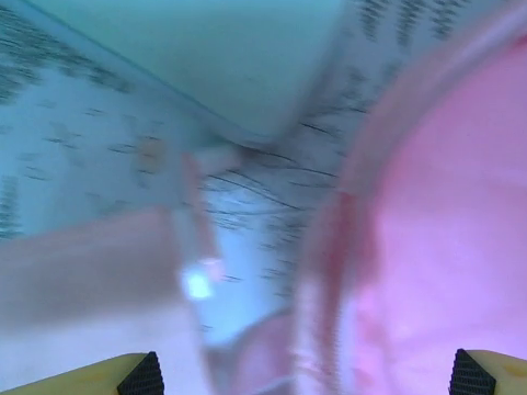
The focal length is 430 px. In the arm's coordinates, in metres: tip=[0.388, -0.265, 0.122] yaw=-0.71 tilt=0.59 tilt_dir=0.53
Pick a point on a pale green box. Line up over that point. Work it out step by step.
Pale green box: pixel (164, 27)
Spot straight below the gripper: (258, 314)
Offset right in the picture: about -0.038 m
Offset up in the picture: about 0.107 m
Picture right, in the arm's axes = (cos(yaw), sin(yaw)) = (cos(-0.71), sin(-0.71)) = (0.758, -0.652)
Picture up, in the arm's axes = (-sin(yaw), cos(yaw)) = (0.652, 0.758)
Move = offset right * picture right + offset up * picture up = -0.038 * (0.758, -0.652) + 0.107 * (0.652, 0.758) = (0.041, 0.106) m
Target = tip + move = (0.388, -0.265) + (0.041, 0.106) = (0.429, -0.159) m
Distance to move = sqrt(0.041^2 + 0.106^2) = 0.114 m
Lined up to begin with (within 0.02 m)? 0.114 >= 0.02, so no
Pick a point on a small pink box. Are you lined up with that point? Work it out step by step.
Small pink box: pixel (77, 291)
Spot straight below the gripper: (258, 314)
Offset right in the picture: about -0.062 m
Offset up in the picture: about 0.015 m
Picture right, in the arm's axes = (cos(yaw), sin(yaw)) = (cos(-0.71), sin(-0.71)) = (0.758, -0.652)
Picture up, in the arm's axes = (-sin(yaw), cos(yaw)) = (0.652, 0.758)
Move = offset right * picture right + offset up * picture up = -0.062 * (0.758, -0.652) + 0.015 * (0.652, 0.758) = (-0.037, 0.052) m
Target = tip + move = (0.388, -0.265) + (-0.037, 0.052) = (0.351, -0.213) m
Distance to move = sqrt((-0.037)^2 + 0.052^2) = 0.064 m
Lined up (within 0.02 m)? 0.064 >= 0.02, so no
